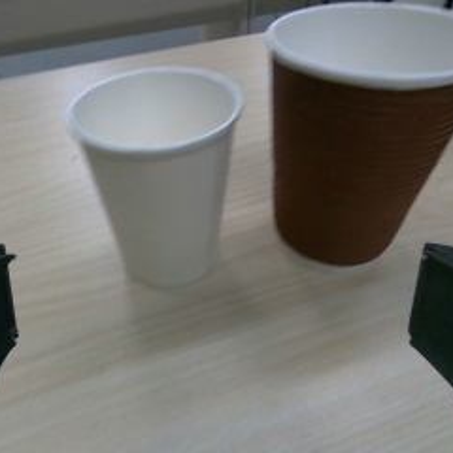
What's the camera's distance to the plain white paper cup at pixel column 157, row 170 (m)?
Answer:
approximately 0.157 m
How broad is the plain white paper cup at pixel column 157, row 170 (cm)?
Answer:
approximately 6.2 cm
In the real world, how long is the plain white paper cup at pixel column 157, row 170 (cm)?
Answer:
approximately 10.4 cm
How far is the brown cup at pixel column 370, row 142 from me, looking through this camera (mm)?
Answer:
approximately 159 mm
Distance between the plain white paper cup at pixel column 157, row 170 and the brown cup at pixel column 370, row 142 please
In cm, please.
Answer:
approximately 8.4 cm
